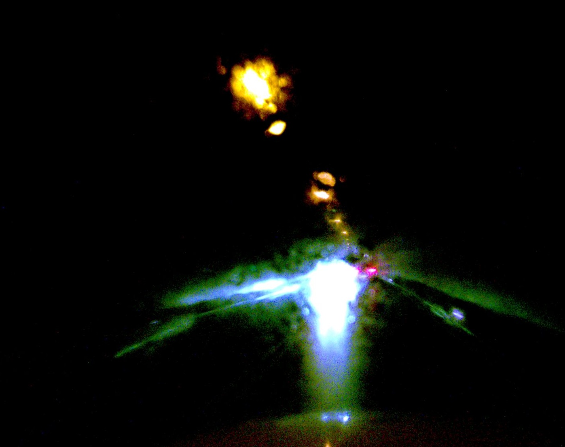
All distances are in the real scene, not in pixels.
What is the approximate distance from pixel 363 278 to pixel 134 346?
25668 millimetres

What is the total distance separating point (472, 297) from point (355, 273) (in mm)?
17306

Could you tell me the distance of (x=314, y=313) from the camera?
12.1m

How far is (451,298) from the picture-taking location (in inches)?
531

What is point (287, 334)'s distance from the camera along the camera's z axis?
8.77m

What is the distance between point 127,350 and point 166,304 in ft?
2.31

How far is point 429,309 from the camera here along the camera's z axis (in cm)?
1154

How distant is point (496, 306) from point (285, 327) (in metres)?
5.55

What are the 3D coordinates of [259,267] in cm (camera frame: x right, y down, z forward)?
(-140, 272, 2544)

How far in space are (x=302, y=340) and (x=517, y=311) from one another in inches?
195

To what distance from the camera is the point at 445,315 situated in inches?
364

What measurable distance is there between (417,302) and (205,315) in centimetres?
1002

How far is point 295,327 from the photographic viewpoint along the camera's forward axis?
9.51m

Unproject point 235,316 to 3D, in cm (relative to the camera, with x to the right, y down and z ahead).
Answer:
(-76, 149, 659)

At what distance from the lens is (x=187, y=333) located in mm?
5402

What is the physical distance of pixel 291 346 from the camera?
7.47 metres

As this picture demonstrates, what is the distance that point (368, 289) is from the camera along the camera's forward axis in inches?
1126

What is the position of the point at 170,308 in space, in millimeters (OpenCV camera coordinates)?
(-1279, 984, 4851)
